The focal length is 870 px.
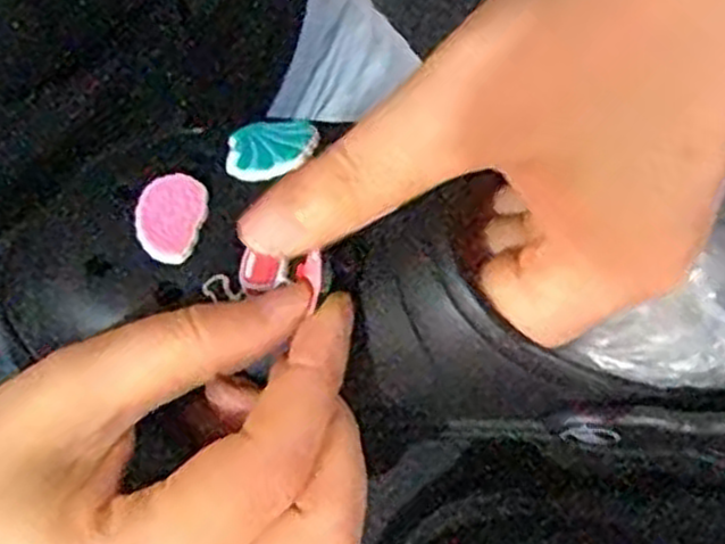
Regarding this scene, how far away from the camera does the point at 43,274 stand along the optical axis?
1.509 feet

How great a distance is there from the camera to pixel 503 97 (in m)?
0.163

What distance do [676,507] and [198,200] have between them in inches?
5.61

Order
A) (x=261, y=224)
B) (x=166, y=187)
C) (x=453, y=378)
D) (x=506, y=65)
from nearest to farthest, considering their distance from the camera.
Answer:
(x=506, y=65), (x=261, y=224), (x=453, y=378), (x=166, y=187)

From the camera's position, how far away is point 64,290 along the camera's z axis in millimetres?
462

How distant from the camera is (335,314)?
0.199 metres

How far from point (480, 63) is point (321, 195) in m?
0.043

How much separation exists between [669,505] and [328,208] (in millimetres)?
107

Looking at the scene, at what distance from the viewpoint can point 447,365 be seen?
0.667 feet

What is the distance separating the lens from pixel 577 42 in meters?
0.159

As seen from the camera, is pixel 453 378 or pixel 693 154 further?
pixel 453 378

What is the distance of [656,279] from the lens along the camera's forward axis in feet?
0.565

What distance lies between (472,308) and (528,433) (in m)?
0.039

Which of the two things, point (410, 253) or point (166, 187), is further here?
point (166, 187)

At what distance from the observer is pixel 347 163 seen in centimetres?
17.7

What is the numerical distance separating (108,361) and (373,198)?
7.1cm

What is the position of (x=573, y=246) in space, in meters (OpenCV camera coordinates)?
(0.042, -0.005, 0.175)

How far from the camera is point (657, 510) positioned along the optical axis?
207 mm

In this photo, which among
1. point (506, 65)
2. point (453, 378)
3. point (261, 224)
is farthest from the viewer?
point (453, 378)

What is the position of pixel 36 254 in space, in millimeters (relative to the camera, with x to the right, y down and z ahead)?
(-174, -9, 458)

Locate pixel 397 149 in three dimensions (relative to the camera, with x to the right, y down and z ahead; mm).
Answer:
(7, -24, 172)
